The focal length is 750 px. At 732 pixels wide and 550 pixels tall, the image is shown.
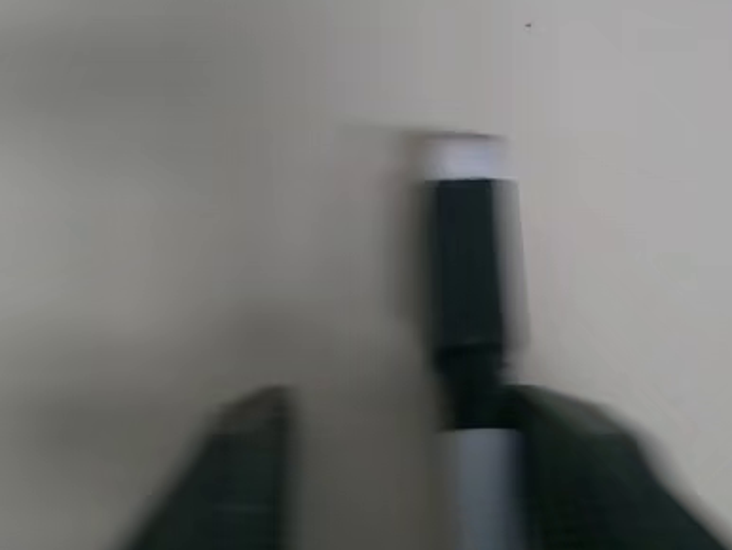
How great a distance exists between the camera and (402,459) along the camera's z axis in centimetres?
9.7

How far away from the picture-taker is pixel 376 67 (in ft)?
0.415

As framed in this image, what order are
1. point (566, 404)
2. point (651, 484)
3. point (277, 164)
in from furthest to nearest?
point (277, 164)
point (566, 404)
point (651, 484)

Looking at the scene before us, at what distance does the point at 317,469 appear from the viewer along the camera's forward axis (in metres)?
0.097

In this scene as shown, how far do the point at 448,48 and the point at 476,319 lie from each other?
0.166 ft

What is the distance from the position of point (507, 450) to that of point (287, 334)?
0.114 ft

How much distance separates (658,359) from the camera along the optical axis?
10.4 cm

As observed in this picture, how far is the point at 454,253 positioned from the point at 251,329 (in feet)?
0.102

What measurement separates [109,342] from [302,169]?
0.130ft

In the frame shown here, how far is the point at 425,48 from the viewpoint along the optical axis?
128mm

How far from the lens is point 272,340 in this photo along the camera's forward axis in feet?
0.351

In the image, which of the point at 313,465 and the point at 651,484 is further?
the point at 313,465

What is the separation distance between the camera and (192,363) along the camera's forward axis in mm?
106

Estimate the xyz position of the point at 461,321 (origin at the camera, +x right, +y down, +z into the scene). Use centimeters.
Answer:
(1.3, 0.6, 10.2)

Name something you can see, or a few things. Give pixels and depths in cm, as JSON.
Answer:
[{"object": "white marker", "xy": [473, 458], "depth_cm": 10.1}]

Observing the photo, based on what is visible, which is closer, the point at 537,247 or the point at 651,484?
the point at 651,484

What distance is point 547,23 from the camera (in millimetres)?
131

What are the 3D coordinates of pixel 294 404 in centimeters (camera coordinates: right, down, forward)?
(-1.0, 1.8, 10.1)
